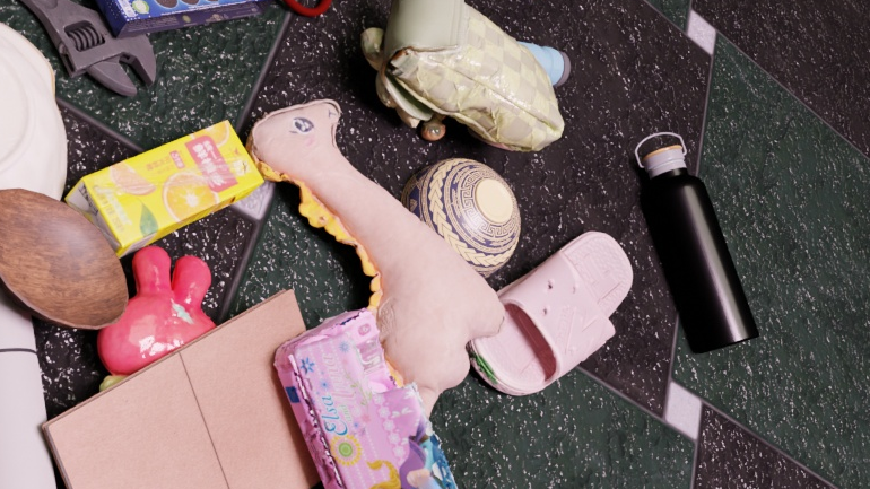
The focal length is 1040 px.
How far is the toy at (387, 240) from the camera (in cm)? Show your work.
Edge pixels: (259, 120), (468, 373)
Real span parallel to the image plane ≈ 26.1 cm
Span in pixels = √((468 - 259)² + (373 - 120)²) = 328 px
Depth = focal length × real span / span in pixels = 1040 × 26.1 / 328 = 82.8 cm
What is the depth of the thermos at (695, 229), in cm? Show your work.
Edge pixels: (649, 134), (725, 347)
Real span parallel to the image plane ≈ 23.3 cm
Span in pixels = √((725 - 649)² + (347 - 134)²) = 226 px
Depth = focal length × real span / span in pixels = 1040 × 23.3 / 226 = 107.2 cm
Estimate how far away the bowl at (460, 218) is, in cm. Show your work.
Edge pixels: (418, 172), (512, 256)
Real span parallel to the image plane ≈ 11.0 cm
Span in pixels = √((512 - 418)² + (256 - 172)²) = 126 px
Depth = focal length × real span / span in pixels = 1040 × 11.0 / 126 = 90.8 cm
